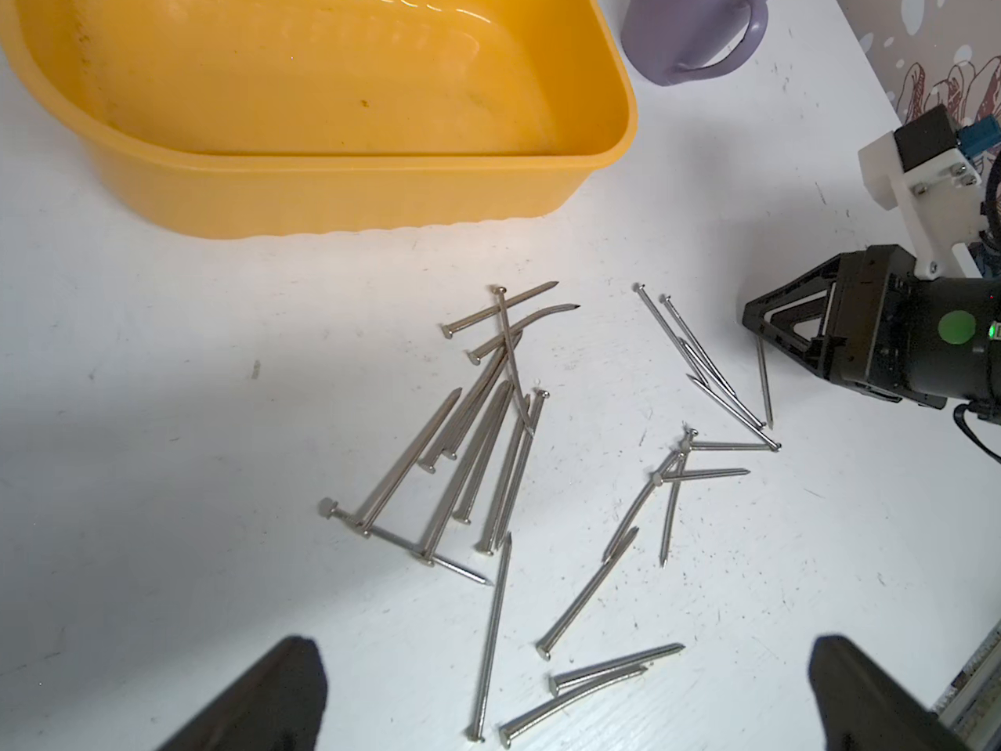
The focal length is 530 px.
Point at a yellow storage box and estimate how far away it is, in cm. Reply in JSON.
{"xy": [348, 194], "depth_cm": 21.0}
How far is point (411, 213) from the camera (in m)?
0.246
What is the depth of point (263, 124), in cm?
24.8
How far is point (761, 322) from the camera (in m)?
0.332
